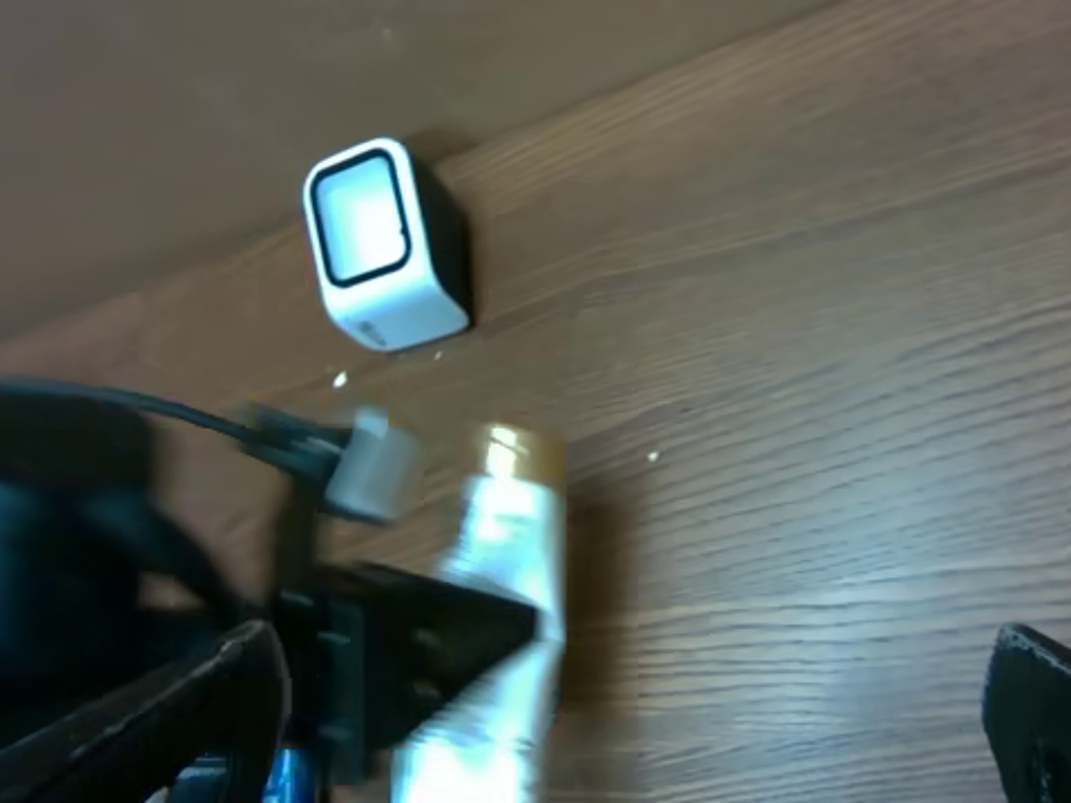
vertically in the picture, does the white tube at pixel (x=471, y=757) go down or up to reach the white barcode scanner at pixel (x=382, y=213)?
up
Does the width of the white barcode scanner at pixel (x=382, y=213) fall short of 0.06 metres? Return a boolean.
false
